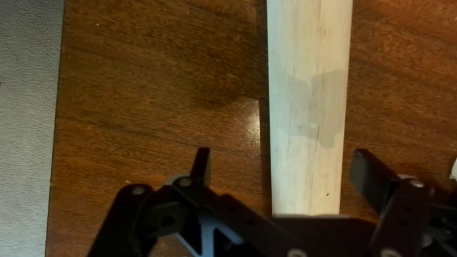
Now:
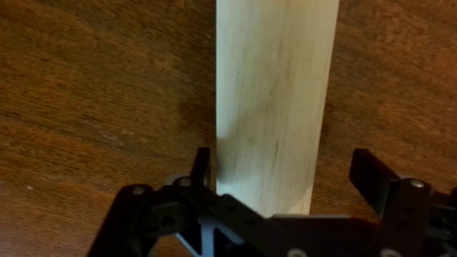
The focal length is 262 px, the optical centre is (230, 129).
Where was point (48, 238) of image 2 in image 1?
hidden
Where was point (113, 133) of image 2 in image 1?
[189, 135]
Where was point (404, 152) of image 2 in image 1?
[407, 132]
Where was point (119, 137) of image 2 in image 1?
[193, 138]
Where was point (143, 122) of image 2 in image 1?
[211, 125]
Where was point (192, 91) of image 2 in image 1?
[246, 100]
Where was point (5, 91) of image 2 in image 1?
[114, 110]
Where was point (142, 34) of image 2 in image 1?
[210, 62]
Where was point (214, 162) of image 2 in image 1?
[263, 151]
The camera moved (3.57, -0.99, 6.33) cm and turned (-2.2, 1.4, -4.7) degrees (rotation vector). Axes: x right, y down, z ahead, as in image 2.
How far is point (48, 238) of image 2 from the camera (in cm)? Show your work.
In image 1: hidden, so can't triangulate
Depth ≈ 20.3 cm
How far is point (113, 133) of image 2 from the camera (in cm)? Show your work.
In image 1: (189, 135)
Lens distortion: small
Corrected for the turn = (189, 135) rotated by (2.2, -1.4, 4.7) degrees = (182, 121)
Shift in x = 182 − 113 = 69 px
Pixels from centre = 182 − 230 = -48 px
Depth = (focal length × move right − pixels from centre × move ahead) / shift = (262 × 3.57 − (-48) × 6.33) / 69 = (935.34 − (-303.84)) / 69 = 1239.18 / 69 = 18.0 cm
